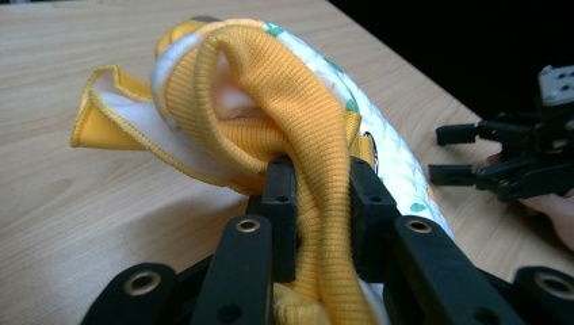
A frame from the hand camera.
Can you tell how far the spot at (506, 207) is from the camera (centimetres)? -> Roughly 31.8 centimeters
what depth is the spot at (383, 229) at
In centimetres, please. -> Roughly 7.5 centimeters
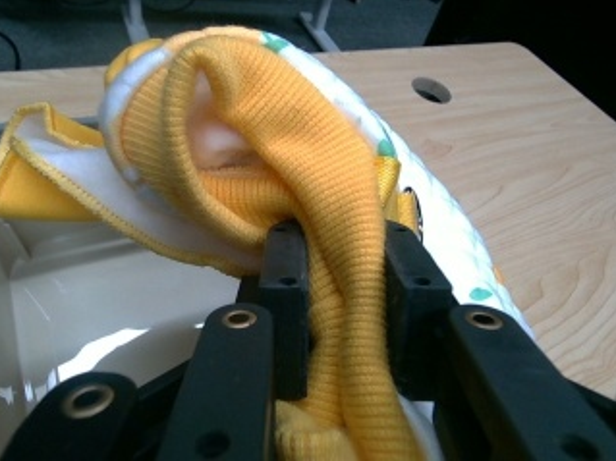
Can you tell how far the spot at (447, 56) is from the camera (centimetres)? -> Roughly 55.5 centimeters
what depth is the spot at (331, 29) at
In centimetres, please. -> Roughly 182.8 centimeters
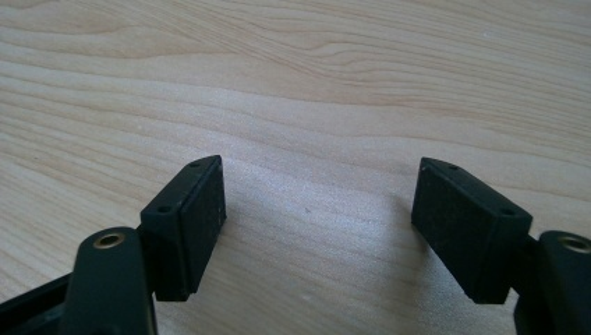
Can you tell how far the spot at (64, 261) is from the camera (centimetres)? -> Roughly 9.7 centimeters
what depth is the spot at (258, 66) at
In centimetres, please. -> Roughly 13.8 centimeters
